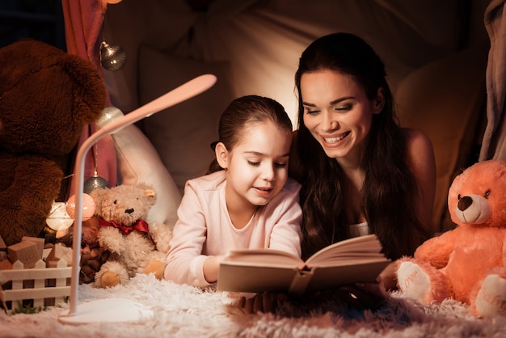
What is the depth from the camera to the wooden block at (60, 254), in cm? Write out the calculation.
Edge pixels: (46, 259), (72, 259)
True size across the line of sight ≈ 6.6 cm
Apparent size = 72 - 46 = 26 px
Focal length ≈ 600 px
Depth = focal length × true size / apparent size = 600 × 6.6 / 26 = 152.3 cm
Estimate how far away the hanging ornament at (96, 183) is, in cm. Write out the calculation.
Edge pixels: (84, 193), (101, 176)
True size across the line of sight ≈ 7.4 cm
Apparent size = √((101 - 84)² + (193 - 176)²) = 24 px
Depth = focal length × true size / apparent size = 600 × 7.4 / 24 = 185.0 cm
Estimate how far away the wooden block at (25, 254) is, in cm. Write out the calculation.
Edge pixels: (7, 252), (42, 252)
True size across the line of sight ≈ 8.4 cm
Apparent size = 42 - 7 = 35 px
Depth = focal length × true size / apparent size = 600 × 8.4 / 35 = 144.0 cm
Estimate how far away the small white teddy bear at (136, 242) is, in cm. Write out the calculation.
Edge pixels: (123, 184), (123, 284)
True size across the line of sight ≈ 29.1 cm
Apparent size = 284 - 184 = 100 px
Depth = focal length × true size / apparent size = 600 × 29.1 / 100 = 174.6 cm
